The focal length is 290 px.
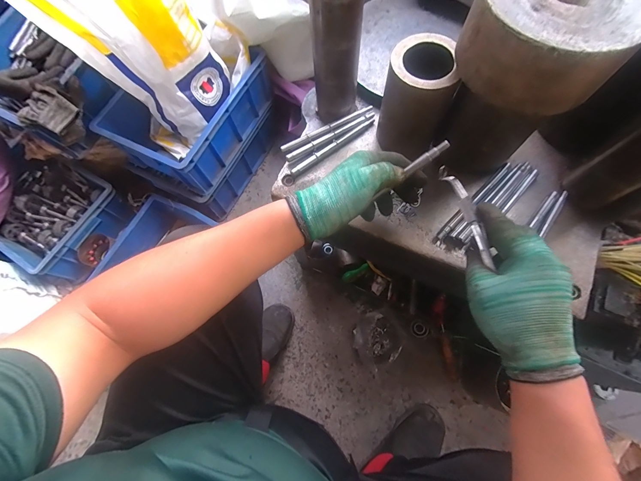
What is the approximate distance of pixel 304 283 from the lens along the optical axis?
2.775 ft

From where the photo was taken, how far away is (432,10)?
0.532 metres

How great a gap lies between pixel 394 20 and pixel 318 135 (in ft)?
0.900

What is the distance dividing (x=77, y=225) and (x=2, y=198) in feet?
0.635

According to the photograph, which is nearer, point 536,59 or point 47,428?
point 47,428

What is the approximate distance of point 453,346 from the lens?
741mm

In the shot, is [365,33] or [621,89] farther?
[365,33]

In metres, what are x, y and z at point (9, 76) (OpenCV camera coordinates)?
(-0.687, -0.362, 0.645)

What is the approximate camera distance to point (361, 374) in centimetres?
76.0

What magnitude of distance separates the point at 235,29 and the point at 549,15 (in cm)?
70.9

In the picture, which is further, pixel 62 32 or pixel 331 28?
pixel 62 32

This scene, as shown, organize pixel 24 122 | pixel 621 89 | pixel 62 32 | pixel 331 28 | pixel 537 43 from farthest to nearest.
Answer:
pixel 24 122 → pixel 62 32 → pixel 621 89 → pixel 331 28 → pixel 537 43

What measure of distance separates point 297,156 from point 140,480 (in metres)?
0.407

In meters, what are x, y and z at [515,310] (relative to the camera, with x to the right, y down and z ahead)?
(0.168, 0.061, 0.252)

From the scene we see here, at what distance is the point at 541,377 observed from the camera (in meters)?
0.239

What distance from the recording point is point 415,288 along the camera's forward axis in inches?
29.08

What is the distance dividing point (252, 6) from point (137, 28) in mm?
254

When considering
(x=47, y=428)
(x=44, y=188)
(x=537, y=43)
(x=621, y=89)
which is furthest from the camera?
(x=44, y=188)

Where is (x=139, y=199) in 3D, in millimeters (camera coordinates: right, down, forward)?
(-539, -121, 869)

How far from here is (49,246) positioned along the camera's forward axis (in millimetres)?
814

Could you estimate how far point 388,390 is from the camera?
749mm

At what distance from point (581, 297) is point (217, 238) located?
0.462 meters

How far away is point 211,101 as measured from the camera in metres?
0.745
